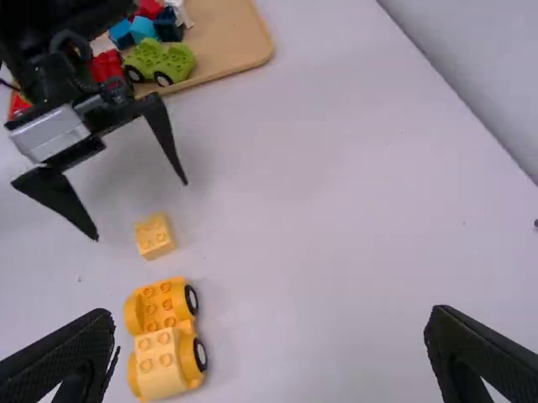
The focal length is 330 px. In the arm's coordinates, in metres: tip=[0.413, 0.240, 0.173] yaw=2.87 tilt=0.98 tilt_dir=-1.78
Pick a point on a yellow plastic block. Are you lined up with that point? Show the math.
Yellow plastic block: at (155, 241)
Going straight down, the gripper lands at: (298, 370)
Gap right in the image ≈ -0.136 m
Gap up in the image ≈ 0.115 m
Image right, in the arm's axes = (cos(yaw), sin(yaw)) = (cos(2.87), sin(2.87)) = (-0.963, 0.268)
Image up, in the arm's axes = (-sin(yaw), cos(yaw)) = (-0.268, -0.963)
Move = gap right × image right + gap up × image up = -0.136 × (-0.963, 0.268) + 0.115 × (-0.268, -0.963) = (0.100, -0.147) m
Target = tip + move = (0.413, 0.240) + (0.100, -0.147) = (0.513, 0.093) m
Length of the move = √(0.100² + (-0.147)²) = 0.178 m
Lined up (within 0.02 m)? 0.178 ≥ 0.02, so no
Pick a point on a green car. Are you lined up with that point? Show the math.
Green car: at (152, 60)
Going straight down, the gripper lands at: (298, 370)
Gap right in the image ≈ -0.179 m
Gap up in the image ≈ 0.376 m
Image right, in the arm's axes = (cos(yaw), sin(yaw)) = (cos(2.87), sin(2.87)) = (-0.963, 0.268)
Image up, in the arm's axes = (-sin(yaw), cos(yaw)) = (-0.268, -0.963)
Move = gap right × image right + gap up × image up = -0.179 × (-0.963, 0.268) + 0.376 × (-0.268, -0.963) = (0.072, -0.410) m
Target = tip + move = (0.413, 0.240) + (0.072, -0.410) = (0.485, -0.170) m
Length of the move = √(0.072² + (-0.410)²) = 0.416 m
Lined up (within 0.02 m)? 0.416 ≥ 0.02, so no
